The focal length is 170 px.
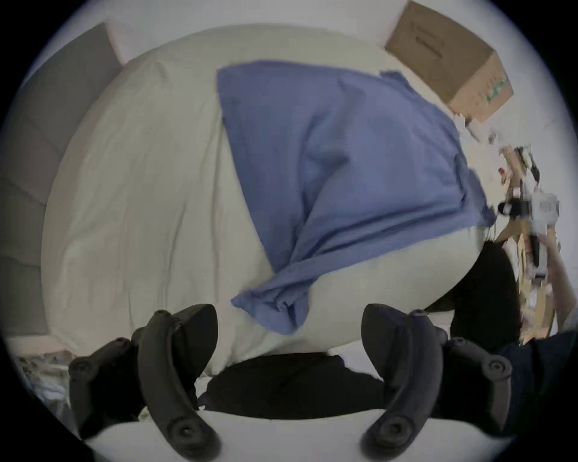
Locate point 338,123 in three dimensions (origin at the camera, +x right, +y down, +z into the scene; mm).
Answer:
(66, -146, 194)

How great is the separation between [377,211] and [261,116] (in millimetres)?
191

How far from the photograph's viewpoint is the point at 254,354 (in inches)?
5.68

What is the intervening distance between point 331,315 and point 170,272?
172 millimetres

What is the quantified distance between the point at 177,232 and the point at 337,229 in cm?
16.5

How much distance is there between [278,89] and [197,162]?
0.558ft

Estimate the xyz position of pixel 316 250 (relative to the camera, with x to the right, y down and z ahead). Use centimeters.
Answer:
(2.8, 1.9, 17.0)

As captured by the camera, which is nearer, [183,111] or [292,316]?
[292,316]

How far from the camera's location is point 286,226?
16.8cm

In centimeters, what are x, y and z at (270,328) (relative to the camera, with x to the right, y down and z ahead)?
(-1.8, 9.3, 14.7)

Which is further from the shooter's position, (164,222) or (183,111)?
(183,111)

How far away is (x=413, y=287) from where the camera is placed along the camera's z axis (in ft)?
0.624

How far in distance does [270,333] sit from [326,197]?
0.494 ft

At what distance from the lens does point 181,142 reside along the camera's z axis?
169 mm

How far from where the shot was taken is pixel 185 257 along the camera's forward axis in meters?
0.145

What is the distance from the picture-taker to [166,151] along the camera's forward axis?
165mm

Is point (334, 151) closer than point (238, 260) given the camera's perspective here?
No

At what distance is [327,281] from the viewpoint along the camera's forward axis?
0.172m

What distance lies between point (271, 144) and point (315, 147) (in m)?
0.053

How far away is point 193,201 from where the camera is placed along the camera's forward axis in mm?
157

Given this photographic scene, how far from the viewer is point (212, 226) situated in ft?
0.510
